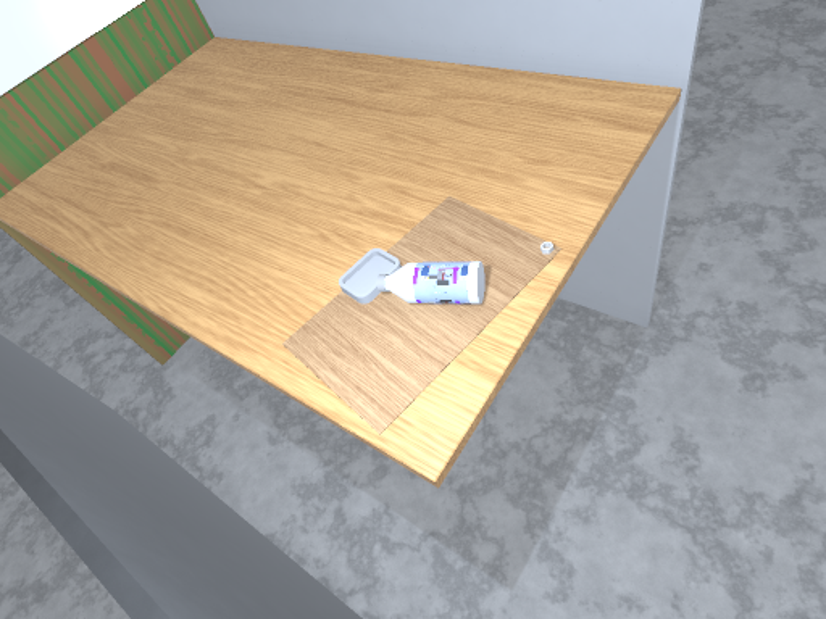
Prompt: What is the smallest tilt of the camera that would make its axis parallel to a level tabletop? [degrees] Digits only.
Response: 50

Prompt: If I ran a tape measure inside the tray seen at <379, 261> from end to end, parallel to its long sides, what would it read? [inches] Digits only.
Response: 3

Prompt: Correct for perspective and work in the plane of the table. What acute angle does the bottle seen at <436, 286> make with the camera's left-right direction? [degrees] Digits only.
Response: 12

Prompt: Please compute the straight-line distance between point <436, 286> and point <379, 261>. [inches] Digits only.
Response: 7

